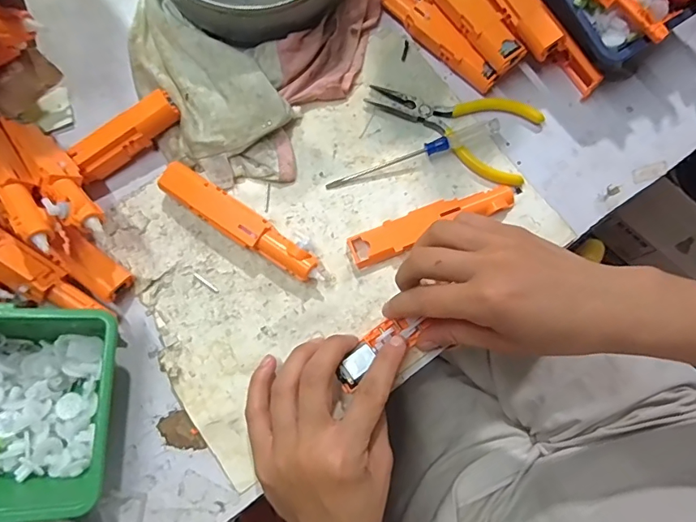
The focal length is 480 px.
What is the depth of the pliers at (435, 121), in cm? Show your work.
Opposite edges: (370, 86), (523, 185)
Physical span across the view ≈ 13.2 cm
Span in the image = √((523 − 370)² + (185 − 86)²) = 182 px
Depth = focal length × physical span / span in the image = 480 × 13.2 / 182 = 34.8 cm
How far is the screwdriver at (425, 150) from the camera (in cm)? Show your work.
Opposite edges: (325, 186), (498, 123)
Physical span across the view ≈ 13.0 cm
Span in the image = √((498 − 325)² + (186 − 123)²) = 184 px
Depth = focal length × physical span / span in the image = 480 × 13.0 / 184 = 33.9 cm
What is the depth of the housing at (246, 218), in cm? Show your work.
Opposite edges: (162, 172), (313, 271)
Physical span across the view ≈ 12.1 cm
Span in the image = √((313 − 162)² + (271 − 172)²) = 181 px
Depth = focal length × physical span / span in the image = 480 × 12.1 / 181 = 32.1 cm
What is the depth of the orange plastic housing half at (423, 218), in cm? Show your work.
Opposite edges: (350, 256), (511, 188)
Physical span across the view ≈ 12.1 cm
Span in the image = √((511 − 350)² + (256 − 188)²) = 175 px
Depth = focal length × physical span / span in the image = 480 × 12.1 / 175 = 33.2 cm
